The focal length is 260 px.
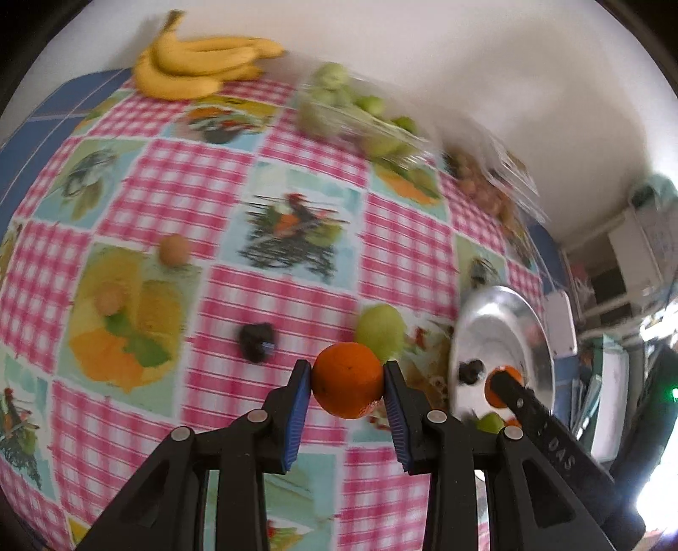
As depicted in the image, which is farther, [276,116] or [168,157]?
[276,116]

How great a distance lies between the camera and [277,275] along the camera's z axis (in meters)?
0.201

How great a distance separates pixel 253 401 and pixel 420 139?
325 millimetres

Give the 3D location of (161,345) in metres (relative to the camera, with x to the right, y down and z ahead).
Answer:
(-0.128, 0.033, 0.149)

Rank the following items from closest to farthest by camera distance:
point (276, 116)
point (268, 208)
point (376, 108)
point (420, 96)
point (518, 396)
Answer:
point (518, 396) < point (268, 208) < point (276, 116) < point (376, 108) < point (420, 96)

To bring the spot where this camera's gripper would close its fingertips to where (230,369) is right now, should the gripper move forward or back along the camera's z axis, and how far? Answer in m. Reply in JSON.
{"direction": "forward", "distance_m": 0.035}

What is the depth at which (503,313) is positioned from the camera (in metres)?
0.292

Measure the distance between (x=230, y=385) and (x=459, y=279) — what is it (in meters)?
0.261

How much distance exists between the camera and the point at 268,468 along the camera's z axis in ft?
0.200

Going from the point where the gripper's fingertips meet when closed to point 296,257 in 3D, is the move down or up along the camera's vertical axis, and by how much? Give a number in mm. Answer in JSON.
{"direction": "up", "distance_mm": 68}

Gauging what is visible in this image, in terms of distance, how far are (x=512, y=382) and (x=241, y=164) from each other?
0.984ft

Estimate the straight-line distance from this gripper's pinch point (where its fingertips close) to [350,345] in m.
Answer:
0.020

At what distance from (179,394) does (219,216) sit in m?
0.145

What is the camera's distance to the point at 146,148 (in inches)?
7.06

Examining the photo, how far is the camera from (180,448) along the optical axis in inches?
2.10

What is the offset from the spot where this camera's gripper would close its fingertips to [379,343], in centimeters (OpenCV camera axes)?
(2.6, -0.3, 5.2)

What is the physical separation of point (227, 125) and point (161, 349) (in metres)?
0.245

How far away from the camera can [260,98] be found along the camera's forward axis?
0.265 metres

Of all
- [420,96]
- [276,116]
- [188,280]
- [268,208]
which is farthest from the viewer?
[420,96]

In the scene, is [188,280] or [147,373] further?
[188,280]

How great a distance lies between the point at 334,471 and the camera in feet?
0.548

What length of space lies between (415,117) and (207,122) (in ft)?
0.937

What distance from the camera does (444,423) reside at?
68 mm

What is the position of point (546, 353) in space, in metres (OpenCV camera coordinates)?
(0.292, 0.080, 0.284)

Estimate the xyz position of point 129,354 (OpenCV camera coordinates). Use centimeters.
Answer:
(-15.2, 4.0, 13.6)

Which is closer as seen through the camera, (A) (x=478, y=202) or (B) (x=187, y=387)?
(B) (x=187, y=387)

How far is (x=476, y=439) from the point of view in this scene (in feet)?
0.211
